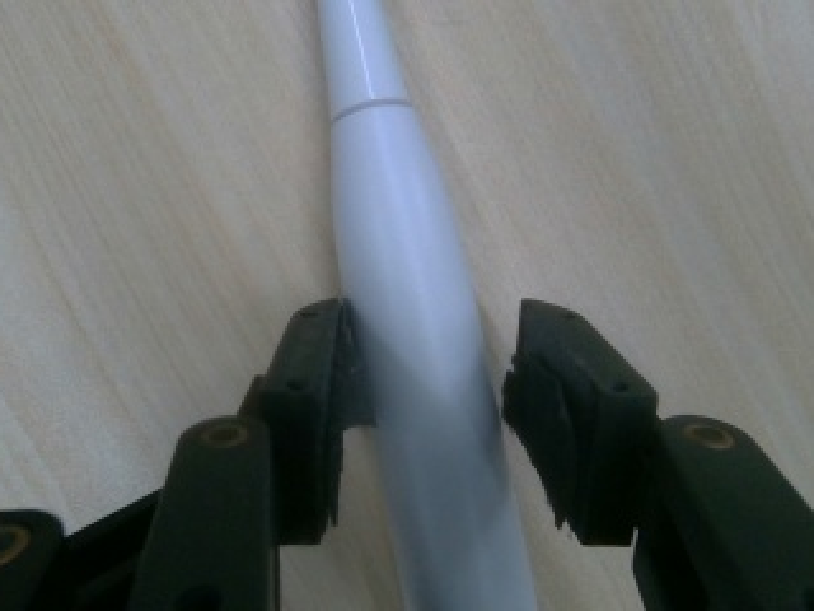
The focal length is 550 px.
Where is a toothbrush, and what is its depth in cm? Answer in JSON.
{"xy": [405, 278], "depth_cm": 9.1}
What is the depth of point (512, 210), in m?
0.12
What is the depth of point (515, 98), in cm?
12.2
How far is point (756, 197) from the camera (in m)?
0.13
